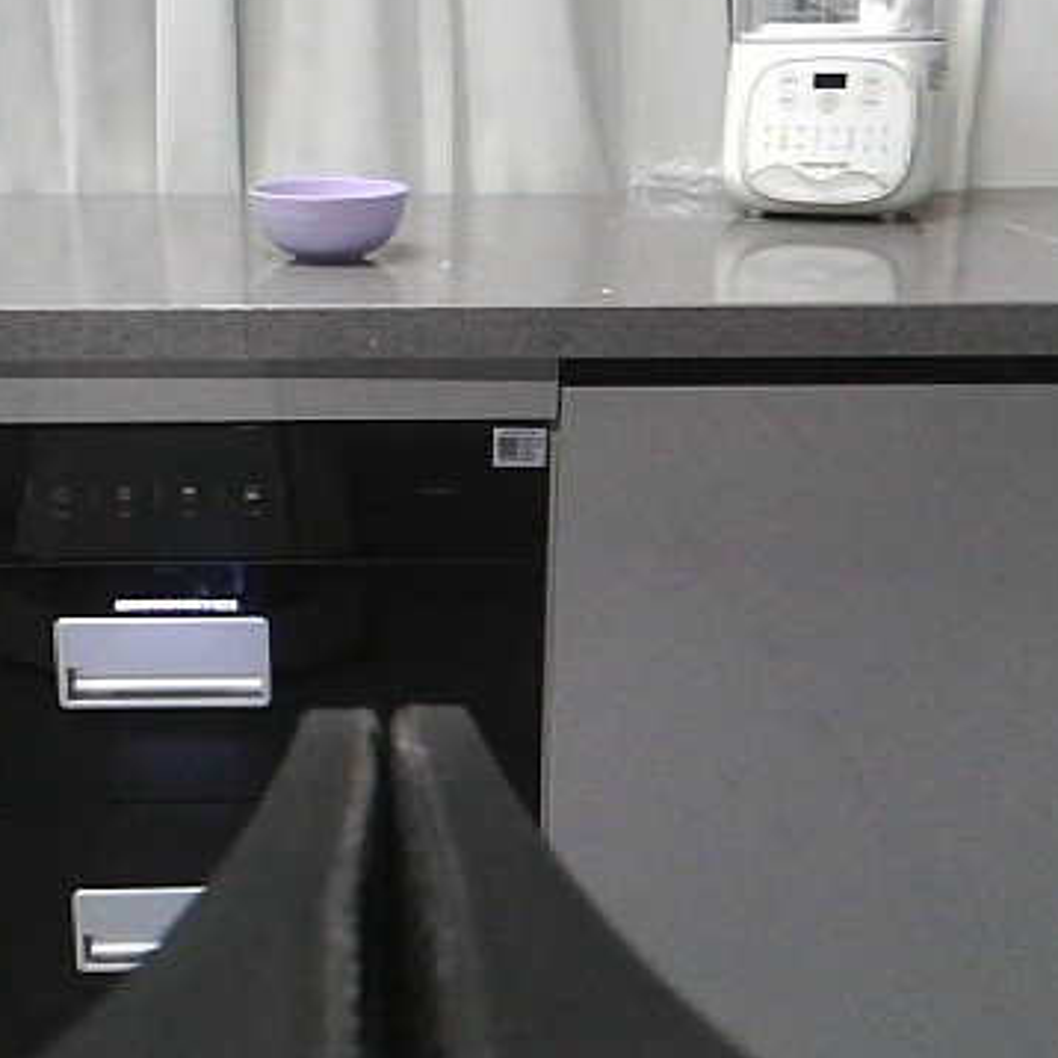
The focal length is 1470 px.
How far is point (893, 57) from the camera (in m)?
1.340
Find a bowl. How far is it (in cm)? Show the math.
Location: (329, 217)
Opposite edges: (258, 221), (400, 221)
Size in pixels = 400 - 258 = 142 px
Real size: about 11.4 cm
Depth = focal length * real size / size in pixels = 1470 * 11.4 / 142 = 118.0 cm
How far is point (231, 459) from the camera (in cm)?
108.6
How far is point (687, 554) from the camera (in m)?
1.108
